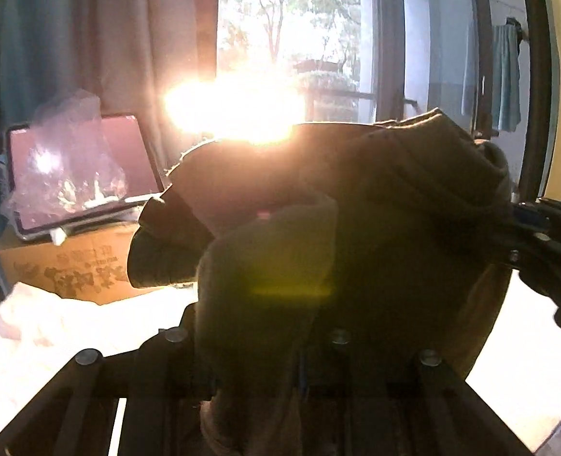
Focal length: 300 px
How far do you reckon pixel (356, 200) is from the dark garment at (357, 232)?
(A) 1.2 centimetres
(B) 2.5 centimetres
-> A
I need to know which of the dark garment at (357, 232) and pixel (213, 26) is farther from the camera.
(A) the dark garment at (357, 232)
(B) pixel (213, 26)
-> B
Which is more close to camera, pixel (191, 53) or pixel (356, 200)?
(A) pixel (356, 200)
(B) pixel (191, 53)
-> A
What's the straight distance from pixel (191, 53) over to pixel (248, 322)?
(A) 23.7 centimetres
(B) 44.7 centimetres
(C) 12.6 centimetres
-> B
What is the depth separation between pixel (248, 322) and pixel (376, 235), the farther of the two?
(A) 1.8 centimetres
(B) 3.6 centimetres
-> B
